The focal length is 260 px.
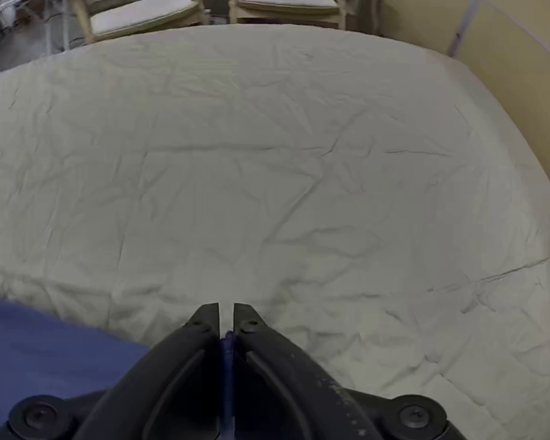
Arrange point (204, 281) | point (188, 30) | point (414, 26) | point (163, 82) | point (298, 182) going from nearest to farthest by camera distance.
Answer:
point (204, 281) < point (298, 182) < point (163, 82) < point (188, 30) < point (414, 26)

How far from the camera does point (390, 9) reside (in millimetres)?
1438

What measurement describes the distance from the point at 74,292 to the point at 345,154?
17.37 inches

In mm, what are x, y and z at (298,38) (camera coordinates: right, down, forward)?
(81, -484, 597)

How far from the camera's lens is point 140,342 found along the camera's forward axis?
0.828 ft

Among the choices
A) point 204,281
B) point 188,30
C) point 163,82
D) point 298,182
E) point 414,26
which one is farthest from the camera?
point 414,26

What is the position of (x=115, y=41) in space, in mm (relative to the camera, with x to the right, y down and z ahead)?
(-464, -536, 562)

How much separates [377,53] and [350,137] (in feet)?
1.321

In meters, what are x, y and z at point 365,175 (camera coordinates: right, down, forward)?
(0.141, -0.065, 0.392)

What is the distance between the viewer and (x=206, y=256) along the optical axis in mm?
309

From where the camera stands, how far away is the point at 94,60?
0.508 meters

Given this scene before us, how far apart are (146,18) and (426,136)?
3.511 feet

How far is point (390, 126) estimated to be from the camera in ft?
1.495

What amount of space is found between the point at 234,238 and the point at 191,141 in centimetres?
17.9

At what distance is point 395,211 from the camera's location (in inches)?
14.49

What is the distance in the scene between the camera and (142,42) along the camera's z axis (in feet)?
1.818

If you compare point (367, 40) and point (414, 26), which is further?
point (414, 26)

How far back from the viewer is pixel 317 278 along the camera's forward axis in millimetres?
312

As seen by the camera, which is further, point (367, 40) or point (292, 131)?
point (367, 40)

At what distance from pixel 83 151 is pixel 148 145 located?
12.7 cm

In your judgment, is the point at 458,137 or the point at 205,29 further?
the point at 205,29

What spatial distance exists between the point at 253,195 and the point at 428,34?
65.45 inches

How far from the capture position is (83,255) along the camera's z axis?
28.5cm
